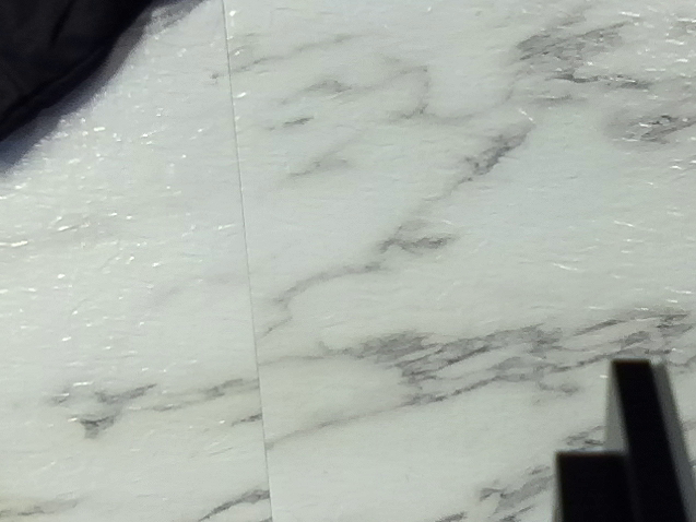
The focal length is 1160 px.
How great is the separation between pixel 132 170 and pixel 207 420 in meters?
0.120

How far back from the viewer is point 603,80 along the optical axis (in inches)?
20.68

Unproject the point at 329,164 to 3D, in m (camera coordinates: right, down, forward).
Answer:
(-0.007, -0.044, 0.540)

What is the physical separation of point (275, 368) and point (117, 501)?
0.099 metres

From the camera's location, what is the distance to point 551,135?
0.529 metres

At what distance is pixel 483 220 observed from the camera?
53.5 cm

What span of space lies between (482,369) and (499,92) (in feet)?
0.422

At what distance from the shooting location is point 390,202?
0.539 meters

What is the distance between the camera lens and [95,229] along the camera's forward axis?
21.67 inches

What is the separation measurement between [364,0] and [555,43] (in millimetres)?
88

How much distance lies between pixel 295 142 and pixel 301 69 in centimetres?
3.3

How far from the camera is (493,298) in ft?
1.764

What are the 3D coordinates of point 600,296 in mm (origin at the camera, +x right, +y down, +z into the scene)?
(119, 16, 533)

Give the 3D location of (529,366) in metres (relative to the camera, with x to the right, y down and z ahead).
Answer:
(0.086, 0.050, 0.539)

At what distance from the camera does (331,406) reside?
548 mm

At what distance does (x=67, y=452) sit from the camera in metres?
0.560

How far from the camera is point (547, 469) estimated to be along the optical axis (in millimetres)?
541

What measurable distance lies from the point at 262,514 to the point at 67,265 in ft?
0.481
